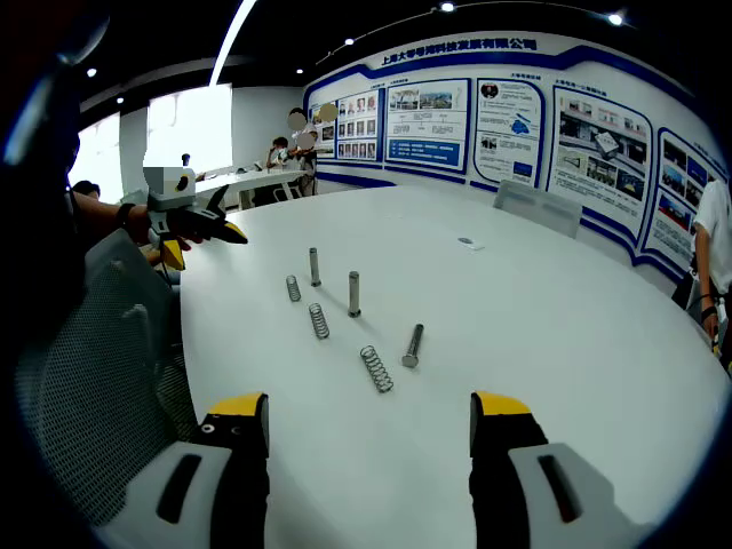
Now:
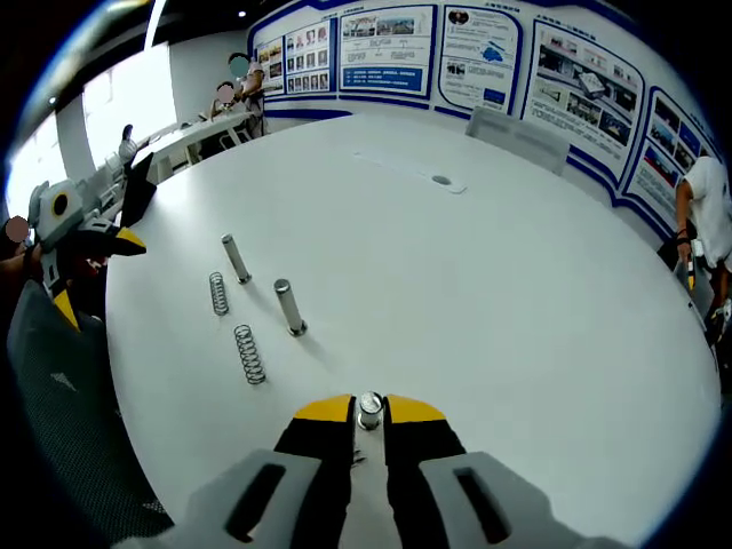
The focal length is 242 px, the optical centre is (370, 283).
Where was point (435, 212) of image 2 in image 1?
[457, 260]
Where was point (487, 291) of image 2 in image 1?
[490, 308]
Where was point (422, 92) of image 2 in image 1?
[459, 166]
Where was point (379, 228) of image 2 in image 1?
[414, 266]
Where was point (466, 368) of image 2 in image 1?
[469, 347]
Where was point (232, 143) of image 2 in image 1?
[285, 197]
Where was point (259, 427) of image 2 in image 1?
[316, 364]
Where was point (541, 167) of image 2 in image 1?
[557, 232]
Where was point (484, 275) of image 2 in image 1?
[488, 299]
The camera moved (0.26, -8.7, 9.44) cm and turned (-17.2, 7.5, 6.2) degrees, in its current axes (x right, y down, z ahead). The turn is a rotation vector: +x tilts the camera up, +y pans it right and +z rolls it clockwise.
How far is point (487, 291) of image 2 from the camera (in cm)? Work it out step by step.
In image 1: (490, 308)
Lens distortion: too large to triangulate
Depth: about 23.7 cm
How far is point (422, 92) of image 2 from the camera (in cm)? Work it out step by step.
In image 1: (459, 166)
Lens distortion: too large to triangulate
Depth: about 164.7 cm
